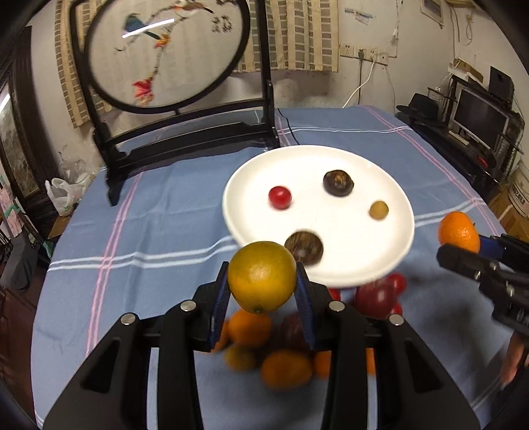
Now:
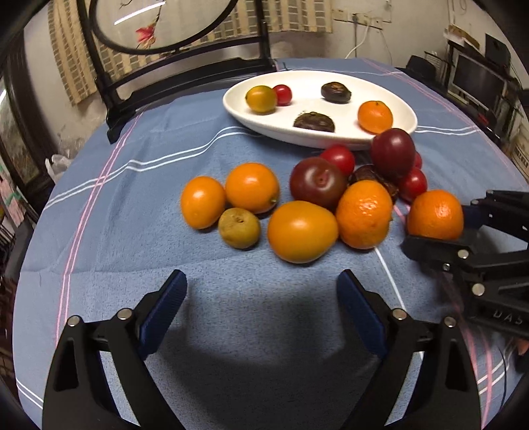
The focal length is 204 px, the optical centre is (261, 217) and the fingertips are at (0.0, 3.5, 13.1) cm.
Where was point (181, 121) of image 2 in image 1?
[182, 201]
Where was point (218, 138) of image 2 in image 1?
[219, 250]
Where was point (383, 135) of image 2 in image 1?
[371, 289]
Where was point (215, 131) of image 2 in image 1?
[216, 233]
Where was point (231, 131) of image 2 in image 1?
[231, 243]
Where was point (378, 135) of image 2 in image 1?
[367, 286]
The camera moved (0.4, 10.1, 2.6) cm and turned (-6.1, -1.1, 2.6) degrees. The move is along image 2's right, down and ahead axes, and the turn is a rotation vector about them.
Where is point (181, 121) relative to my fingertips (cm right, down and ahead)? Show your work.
Match in image 1: (182, 201)
Lens distortion: too large to triangulate
Estimated depth ≈ 27.7 cm
Right of the camera ≈ -12.7 cm
Down from the camera ≈ -15.2 cm
From the fingertips = (right, down, depth) - fingertips = (-12.7, -15.2, 27.7) - (0.0, 3.5, 13.1) = (-12.7, -18.7, 14.6) cm
Between the fingers? no
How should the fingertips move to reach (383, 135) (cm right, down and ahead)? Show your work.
Match in image 1: (371, 289)
Lens distortion: too large to triangulate
Estimated depth ≈ 11.9 cm
Right of the camera ≈ 8.8 cm
Down from the camera ≈ -6.0 cm
From the fingertips = (right, down, depth) - fingertips = (8.8, -6.0, 11.9) - (0.0, 3.5, 13.1) = (8.8, -9.5, -1.2) cm
Between the fingers? no
